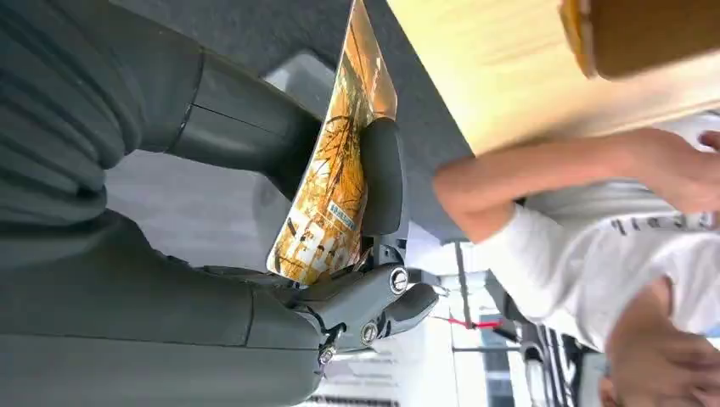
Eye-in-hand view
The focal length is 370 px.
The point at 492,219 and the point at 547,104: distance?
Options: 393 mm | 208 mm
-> 208 mm
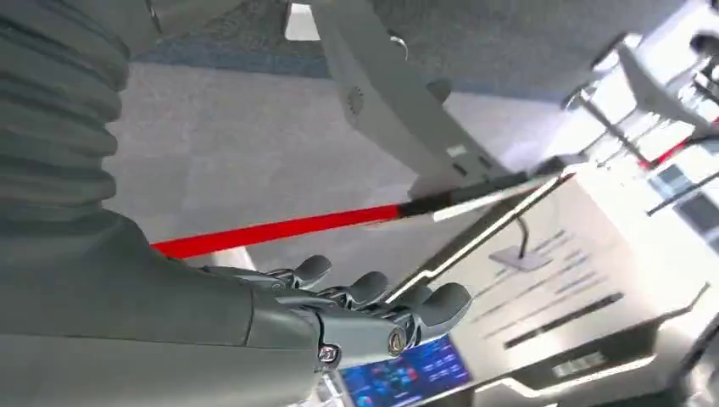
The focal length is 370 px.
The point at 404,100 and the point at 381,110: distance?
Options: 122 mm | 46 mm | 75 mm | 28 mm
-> 75 mm
